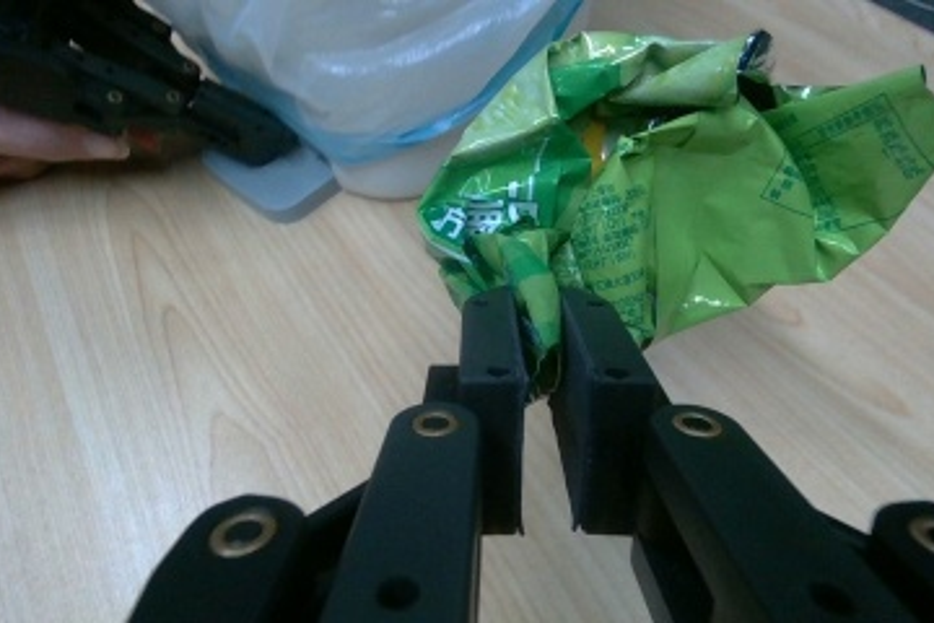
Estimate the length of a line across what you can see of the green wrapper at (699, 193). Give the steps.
Physical size ≈ 6.3 cm
Edge pixels: (645, 37), (739, 306)
Apparent size = √((739 - 645)² + (306 - 37)²) = 285 px
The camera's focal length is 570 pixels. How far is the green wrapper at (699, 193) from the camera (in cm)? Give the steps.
Distance = focal length × physical size / apparent size = 570 × 6.3 / 285 = 12.6 cm
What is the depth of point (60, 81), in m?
0.212
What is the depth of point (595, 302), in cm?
9.8
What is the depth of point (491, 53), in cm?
20.5
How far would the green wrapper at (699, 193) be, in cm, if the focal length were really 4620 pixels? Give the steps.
Distance = focal length × physical size / apparent size = 4620 × 6.3 / 285 = 102.1 cm
